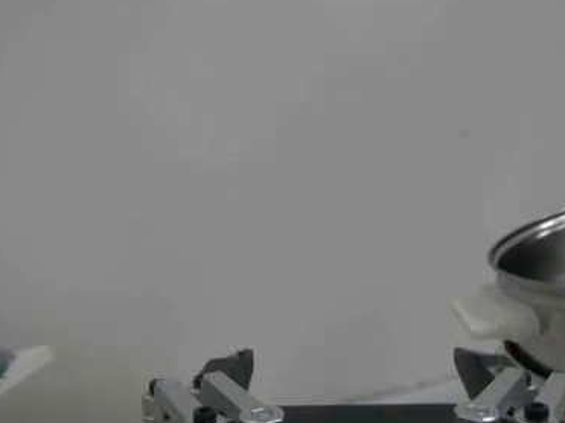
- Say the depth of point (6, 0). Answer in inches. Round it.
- 28 inches
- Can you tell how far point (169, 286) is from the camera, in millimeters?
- 723 millimeters
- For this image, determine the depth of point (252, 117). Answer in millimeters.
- 681 millimeters
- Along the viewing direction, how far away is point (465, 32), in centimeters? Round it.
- 63 centimeters
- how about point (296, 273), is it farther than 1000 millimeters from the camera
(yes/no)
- No
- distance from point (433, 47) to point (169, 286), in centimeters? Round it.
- 48 centimeters
